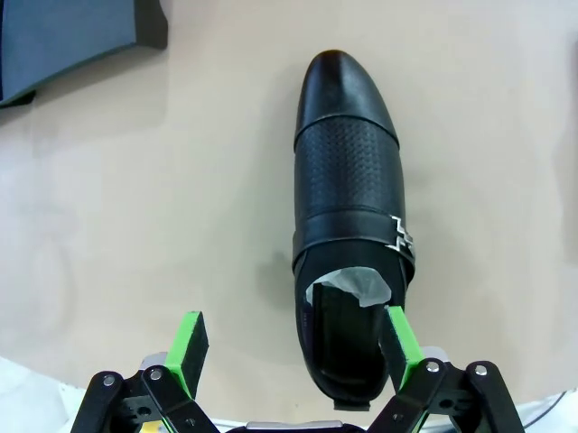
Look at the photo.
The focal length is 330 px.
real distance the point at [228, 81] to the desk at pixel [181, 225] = 14.4 cm
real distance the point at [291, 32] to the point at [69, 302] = 39.7 cm
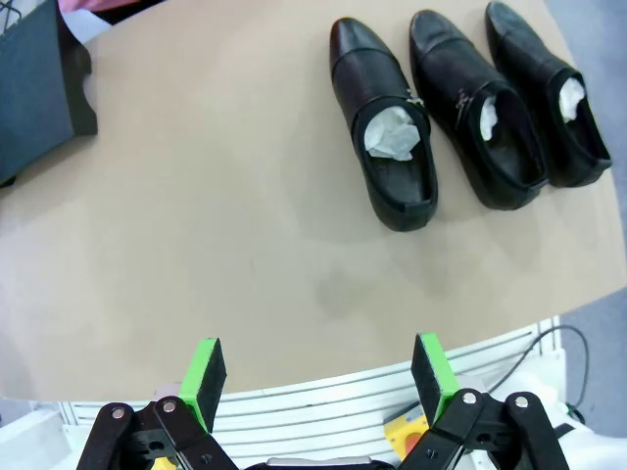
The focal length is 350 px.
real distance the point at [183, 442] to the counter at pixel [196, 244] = 37.6 cm
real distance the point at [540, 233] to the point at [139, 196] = 52.9 cm
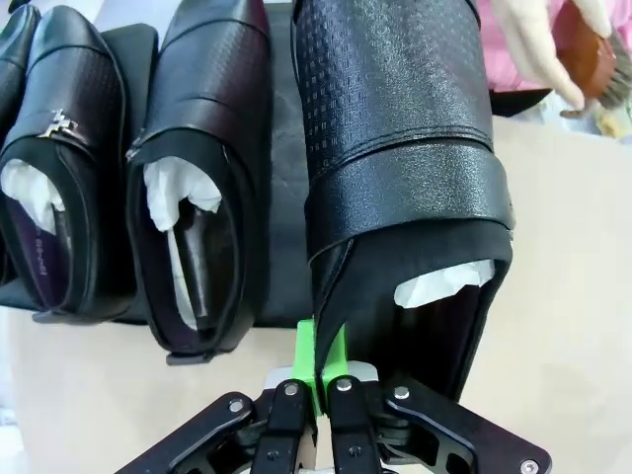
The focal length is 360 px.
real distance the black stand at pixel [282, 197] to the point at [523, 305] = 27.0 cm
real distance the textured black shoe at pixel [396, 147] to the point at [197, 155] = 10.6 cm
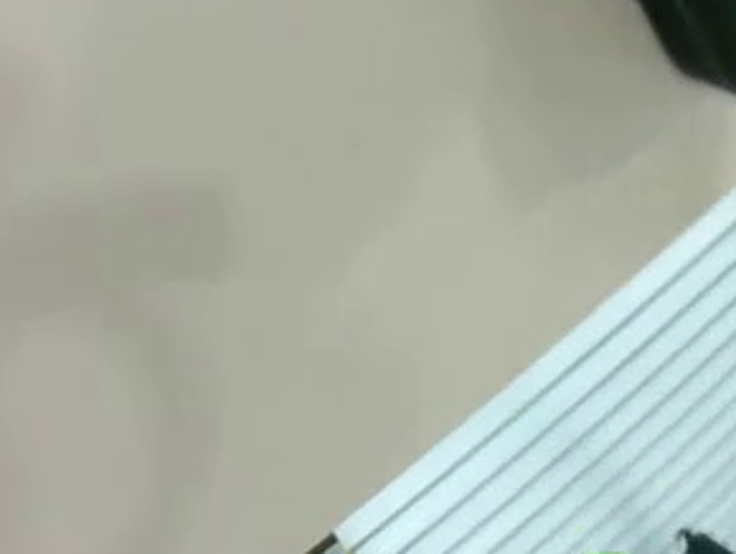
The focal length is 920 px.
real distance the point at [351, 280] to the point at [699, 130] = 18.3 cm
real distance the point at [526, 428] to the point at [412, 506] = 9.4 cm
